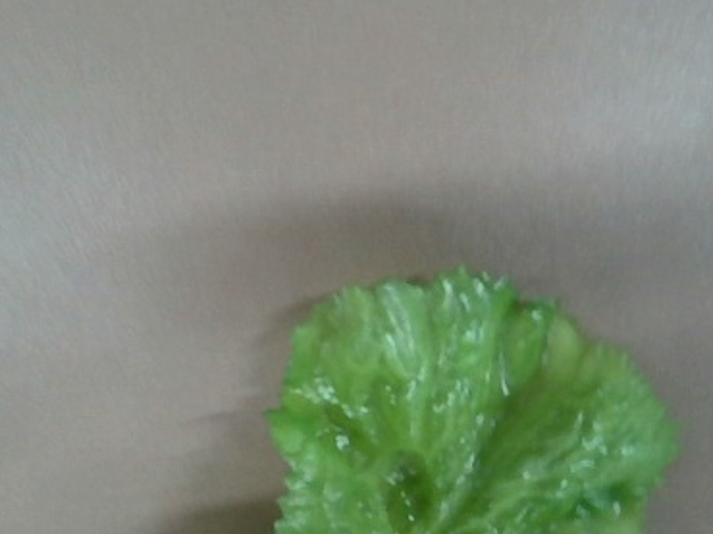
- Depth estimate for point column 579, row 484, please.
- approx. 0.179 meters
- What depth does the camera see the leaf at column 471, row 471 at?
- approx. 0.177 meters
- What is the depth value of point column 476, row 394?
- approx. 0.178 meters
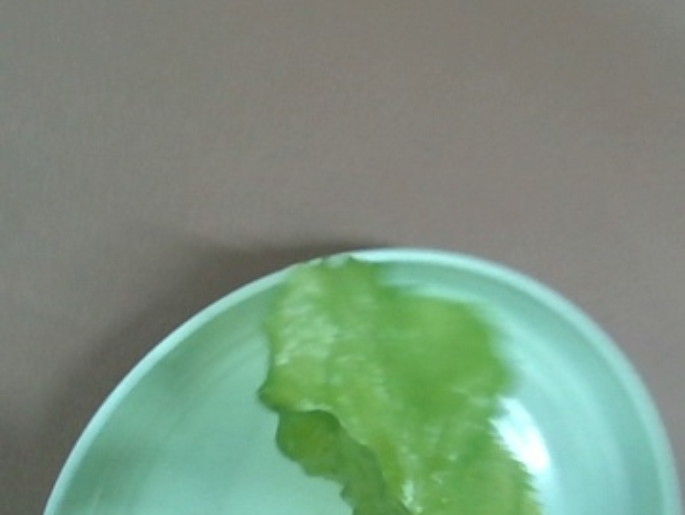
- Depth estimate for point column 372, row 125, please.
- approx. 0.232 meters
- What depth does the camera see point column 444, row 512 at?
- approx. 0.153 meters
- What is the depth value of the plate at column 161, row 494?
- approx. 0.204 meters
